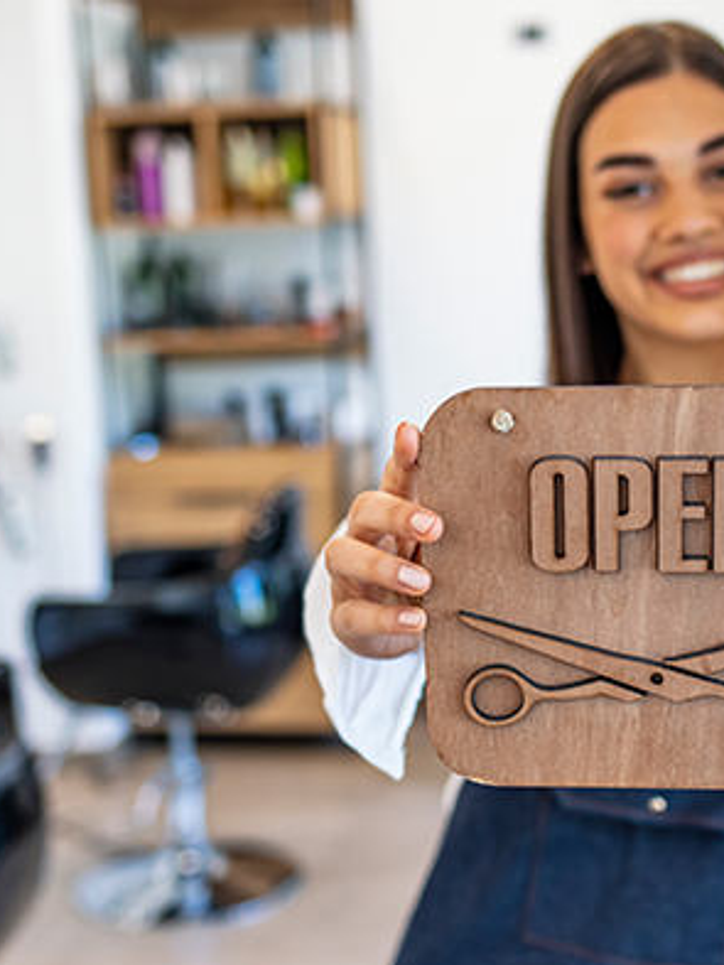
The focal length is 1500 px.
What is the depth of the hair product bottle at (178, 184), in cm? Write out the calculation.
Edge pixels: (175, 133), (180, 225)
Real size: about 28.0 cm
Size in pixels = sqrt((180 - 175)^2 + (225 - 133)^2) = 92 px
Depth = focal length * real size / size in pixels = 1500 * 28.0 / 92 = 456.5 cm
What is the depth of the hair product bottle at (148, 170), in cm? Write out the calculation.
Edge pixels: (145, 128), (147, 221)
Real size: about 28.1 cm
Size in pixels = sqrt((147 - 145)^2 + (221 - 128)^2) = 93 px
Depth = focal length * real size / size in pixels = 1500 * 28.1 / 93 = 453.2 cm
